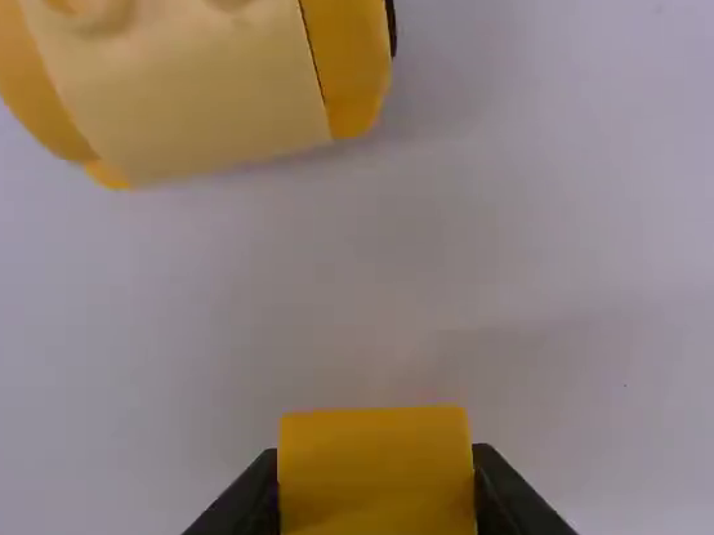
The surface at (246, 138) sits 7.4 centimeters from the camera.
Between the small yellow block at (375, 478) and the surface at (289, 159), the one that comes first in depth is the small yellow block at (375, 478).
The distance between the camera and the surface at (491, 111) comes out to 10.4 centimeters.
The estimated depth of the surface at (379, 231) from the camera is 11.0 centimeters.
